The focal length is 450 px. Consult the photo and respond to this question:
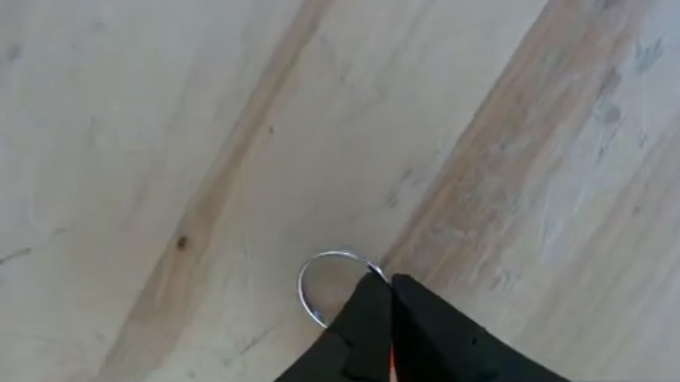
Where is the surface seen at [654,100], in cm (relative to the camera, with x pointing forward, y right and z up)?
(10.9, 7.7, 2.2)

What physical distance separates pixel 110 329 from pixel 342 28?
8.9cm

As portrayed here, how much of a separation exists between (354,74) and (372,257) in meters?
0.044

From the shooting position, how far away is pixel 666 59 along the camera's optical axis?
10.7cm

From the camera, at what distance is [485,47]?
10.2 centimetres

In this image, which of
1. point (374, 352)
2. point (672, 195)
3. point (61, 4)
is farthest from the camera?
point (672, 195)

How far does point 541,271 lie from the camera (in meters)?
0.116

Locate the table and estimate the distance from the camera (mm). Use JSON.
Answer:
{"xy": [110, 122], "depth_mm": 98}

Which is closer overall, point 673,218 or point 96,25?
point 96,25

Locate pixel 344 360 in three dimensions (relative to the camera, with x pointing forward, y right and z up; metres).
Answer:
(0.063, 0.001, -0.024)

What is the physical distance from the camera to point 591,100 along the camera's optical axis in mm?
107

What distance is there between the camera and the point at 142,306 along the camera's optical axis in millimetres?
107

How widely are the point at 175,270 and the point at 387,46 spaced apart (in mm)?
71

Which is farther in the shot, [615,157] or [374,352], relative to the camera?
[615,157]

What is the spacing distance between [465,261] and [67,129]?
0.318 feet

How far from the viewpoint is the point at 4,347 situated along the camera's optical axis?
0.349ft

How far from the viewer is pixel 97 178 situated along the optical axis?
0.328 ft

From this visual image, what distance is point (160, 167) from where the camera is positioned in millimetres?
101
